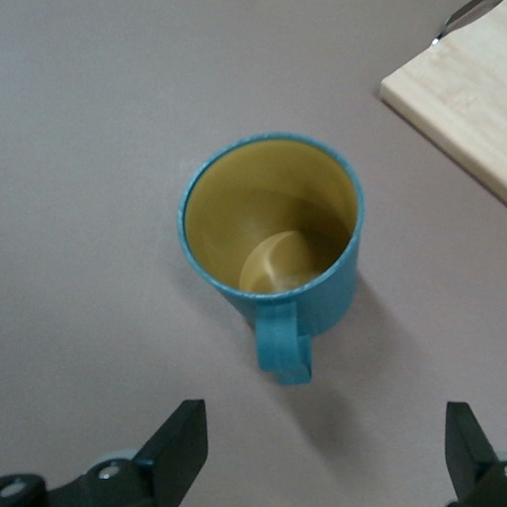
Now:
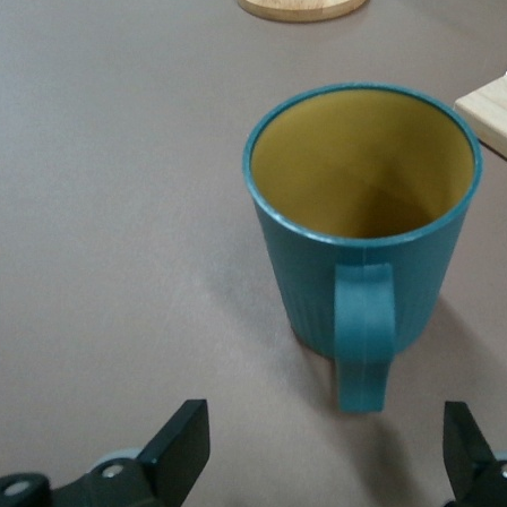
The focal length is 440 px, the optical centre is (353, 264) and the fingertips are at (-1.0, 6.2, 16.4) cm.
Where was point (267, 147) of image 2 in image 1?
[197, 202]
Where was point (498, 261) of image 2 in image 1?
[412, 242]
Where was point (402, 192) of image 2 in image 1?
[321, 201]
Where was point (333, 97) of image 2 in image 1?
[246, 148]
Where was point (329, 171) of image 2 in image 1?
[256, 191]
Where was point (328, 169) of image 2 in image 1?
[255, 190]
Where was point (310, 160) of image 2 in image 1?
[237, 190]
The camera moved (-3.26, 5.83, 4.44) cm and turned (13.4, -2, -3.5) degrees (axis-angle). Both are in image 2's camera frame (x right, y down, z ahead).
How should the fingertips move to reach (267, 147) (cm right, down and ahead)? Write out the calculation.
Match in image 1: (197, 202)
Lens distortion: small
Without the rotation = (197, 202) rotated by (-13.4, 2, 3.5) degrees = (216, 297)
Parallax in y = 297 - 147 = 150 px
Pixels from centre = 297 - 264 = 33 px
Depth = (focal length × move down - pixels from centre × move ahead) / parallax = (440 × 5.83 - 33 × 4.44) / 150 = (2565.2 - 146.52) / 150 = 2418.68 / 150 = 16.1 cm
Right of the camera = (x - centre x) × depth / focal length = (267 - 353) × 16.1 / 440 = -3.1 cm
Down from the camera = (y - centre y) × depth / focal length = (147 - 264) × 16.1 / 440 = -4.3 cm
Offset = (right, down, depth) - fingertips = (-3.1, -4.3, 16.1) - (-1.0, 6.2, 16.4) = (-2.1, -10.5, -0.3) cm
Between the fingers? no
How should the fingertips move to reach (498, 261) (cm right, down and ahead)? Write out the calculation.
Match in image 1: (412, 242)
Lens distortion: small
Without the rotation = (412, 242) rotated by (-13.4, 2, 3.5) degrees = (427, 350)
Parallax in y = 350 - 261 = 89 px
Pixels from centre = 350 - 264 = 86 px
Depth = (focal length × move down - pixels from centre × move ahead) / parallax = (440 × 5.83 - 86 × 4.44) / 89 = (2565.2 - 381.84) / 89 = 2183.36 / 89 = 24.5 cm
Right of the camera = (x - centre x) × depth / focal length = (498 - 353) × 24.5 / 440 = 8.1 cm
Down from the camera = (y - centre y) × depth / focal length = (261 - 264) × 24.5 / 440 = -0.2 cm
Offset = (right, down, depth) - fingertips = (8.1, -0.2, 24.5) - (-1.0, 6.2, 16.4) = (9.1, -6.4, 8.1) cm
Between the fingers? no
